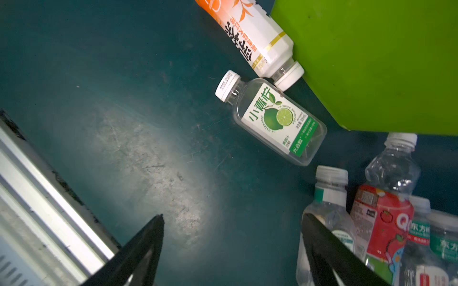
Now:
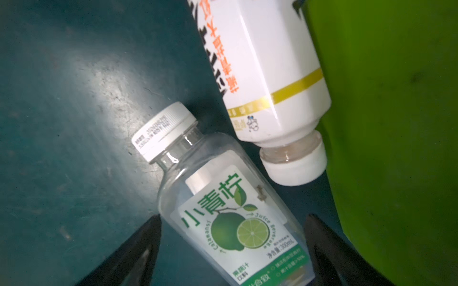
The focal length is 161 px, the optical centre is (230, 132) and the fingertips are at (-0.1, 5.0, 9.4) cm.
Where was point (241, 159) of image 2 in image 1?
[266, 81]
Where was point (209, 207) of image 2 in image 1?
[260, 107]
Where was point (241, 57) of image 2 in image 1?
[254, 36]
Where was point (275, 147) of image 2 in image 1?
[277, 70]
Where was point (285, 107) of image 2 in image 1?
[276, 46]
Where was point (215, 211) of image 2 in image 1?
[263, 109]
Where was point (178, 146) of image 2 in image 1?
[236, 87]
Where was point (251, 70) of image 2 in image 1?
[259, 38]
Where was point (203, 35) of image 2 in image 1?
[237, 36]
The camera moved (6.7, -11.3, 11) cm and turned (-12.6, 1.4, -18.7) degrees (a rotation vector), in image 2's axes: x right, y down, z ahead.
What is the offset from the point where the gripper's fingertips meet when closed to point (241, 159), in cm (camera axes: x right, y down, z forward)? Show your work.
Same point in image 1: (266, 81)
Lens distortion: small, but non-square pixels can throw off triangulation
Depth by eye: about 10.4 cm
Right of the camera = (x - centre x) * depth / focal length = (241 - 230) * 10.4 / 161 = 0.7 cm
Down from the camera = (y - centre y) * depth / focal length = (159 - 132) * 10.4 / 161 = 1.7 cm
From the fingertips = (right, down, depth) - fingertips = (0.7, 1.7, 10.4) - (-0.1, 5.0, 9.4) = (0.8, -3.3, 1.0) cm
Would the fingertips close on that exact spot? no
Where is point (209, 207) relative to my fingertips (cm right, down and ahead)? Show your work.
Same point in image 1: (260, 107)
Lens distortion: small
With the camera's turn undone = (260, 107) rotated by (12.6, -1.4, 18.7) degrees = (270, 81)
Shift in y = 81 - 207 = -126 px
Pixels from centre = 81 - 132 = -51 px
Depth = (focal length * move down - pixels from centre * move ahead) / shift = (161 * (-11.3) - (-51) * 11) / (-126) = (-1819.3 - (-561)) / (-126) = -1258.3 / (-126) = 10.0 cm
Right of the camera: about -1.3 cm
Down from the camera: about 4.4 cm
From the fingertips = (right, down, depth) - fingertips = (-1.3, 4.4, 10.0) - (-0.1, 5.0, 9.4) = (-1.2, -0.6, 0.6) cm
Would the fingertips close on that exact spot? maybe
